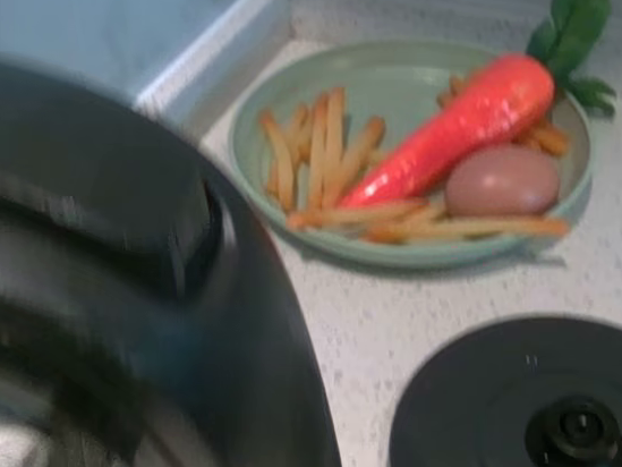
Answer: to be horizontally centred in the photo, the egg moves left.
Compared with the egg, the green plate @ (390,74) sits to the left in the photo.
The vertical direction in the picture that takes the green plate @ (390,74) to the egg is down.
